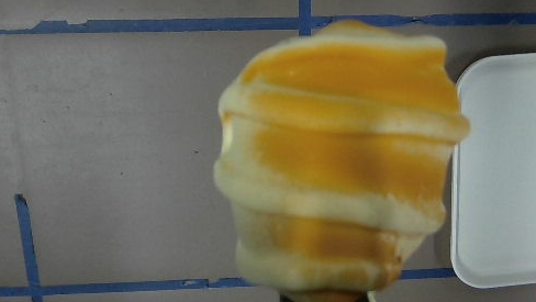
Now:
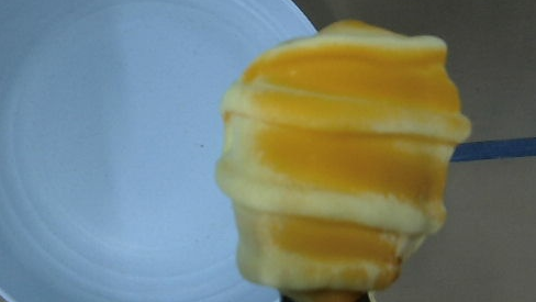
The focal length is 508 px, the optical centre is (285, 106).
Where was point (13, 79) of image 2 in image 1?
out of view
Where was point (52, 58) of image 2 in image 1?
out of view
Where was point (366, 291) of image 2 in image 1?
on the gripper
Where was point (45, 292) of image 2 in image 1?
out of view
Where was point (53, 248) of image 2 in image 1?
out of view
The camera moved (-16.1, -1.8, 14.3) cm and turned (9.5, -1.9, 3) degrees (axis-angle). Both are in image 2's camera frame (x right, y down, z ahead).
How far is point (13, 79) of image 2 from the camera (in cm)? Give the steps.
In image 1: out of view, so can't triangulate
Estimated depth ~ 25.6 cm
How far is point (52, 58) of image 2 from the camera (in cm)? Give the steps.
In image 1: out of view, so can't triangulate
Estimated depth ~ 26.0 cm
